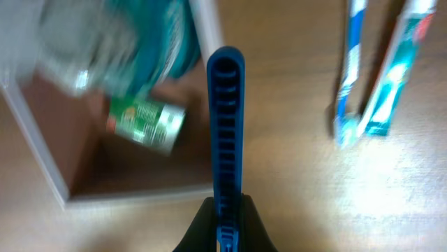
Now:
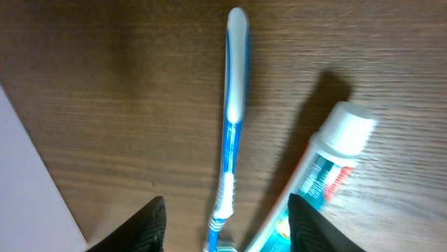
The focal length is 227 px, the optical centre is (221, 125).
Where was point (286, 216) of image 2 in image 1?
[393, 65]
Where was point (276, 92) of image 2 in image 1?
out of view
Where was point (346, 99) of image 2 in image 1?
out of view
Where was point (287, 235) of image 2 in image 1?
[394, 80]
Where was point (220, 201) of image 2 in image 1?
[348, 70]
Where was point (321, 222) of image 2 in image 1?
on the gripper
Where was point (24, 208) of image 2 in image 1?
hidden
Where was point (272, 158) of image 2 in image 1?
[375, 38]
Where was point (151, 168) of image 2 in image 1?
[300, 63]
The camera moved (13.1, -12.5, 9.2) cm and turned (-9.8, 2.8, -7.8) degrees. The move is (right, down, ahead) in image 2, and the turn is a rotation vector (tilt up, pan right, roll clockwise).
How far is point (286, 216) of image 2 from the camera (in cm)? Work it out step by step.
Match in image 1: (393, 65)
Lens distortion: small
Corrected for the turn = (393, 65) rotated by (9.8, -2.8, 7.8) degrees = (394, 49)
Disparity in y = 49 - 216 = -167 px
Pixels from centre = 49 - 125 = -76 px
Depth = (focal length × move down - pixels from centre × move ahead) / disparity = (227 × (-12.5) - (-76) × 9.2) / (-167) = (-2837.5 - (-699.2)) / (-167) = -2138.3 / (-167) = 12.8 cm
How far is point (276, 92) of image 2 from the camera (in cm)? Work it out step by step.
Match in image 1: out of view, so can't triangulate
Depth ≈ 11.1 cm
